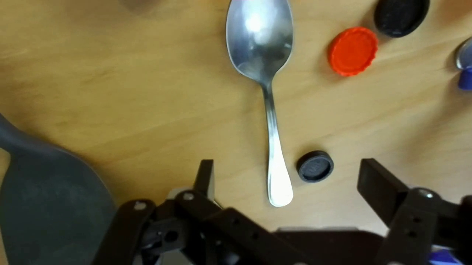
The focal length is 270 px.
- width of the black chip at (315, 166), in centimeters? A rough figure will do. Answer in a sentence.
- The black chip at (315, 166) has a width of 3 cm.
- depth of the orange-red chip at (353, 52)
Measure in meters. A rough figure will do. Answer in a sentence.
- The z-distance from the camera to the orange-red chip at (353, 52) is 0.18 m.
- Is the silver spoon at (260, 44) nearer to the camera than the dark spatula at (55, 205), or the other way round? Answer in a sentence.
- When the dark spatula at (55, 205) and the silver spoon at (260, 44) are compared by distance to the camera, the closer is the silver spoon.
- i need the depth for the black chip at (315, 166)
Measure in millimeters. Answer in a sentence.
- The camera sees the black chip at (315, 166) at a depth of 234 mm.
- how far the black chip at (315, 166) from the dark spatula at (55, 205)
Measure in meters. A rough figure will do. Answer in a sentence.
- A straight line from the black chip at (315, 166) to the dark spatula at (55, 205) would be 0.21 m long.
